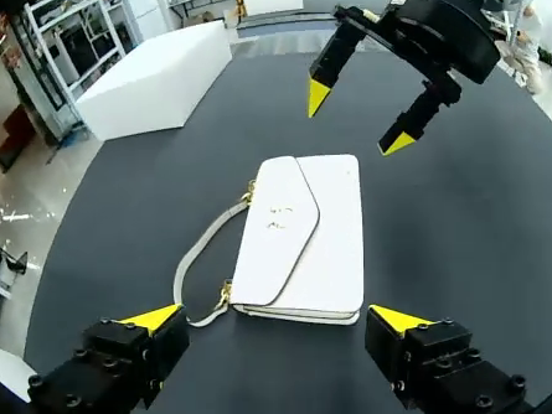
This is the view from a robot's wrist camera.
Taking depth into account, the bag at (300, 241) and the spot at pixel (344, 24) are 215 mm apart.
Seen from the camera, the bag at (300, 241) lies at a depth of 272 mm.
The camera is separated from the spot at pixel (289, 368) by 246 mm.
Comparing the spot at pixel (416, 134) with the spot at pixel (444, 263), the object at greater depth is the spot at pixel (444, 263).
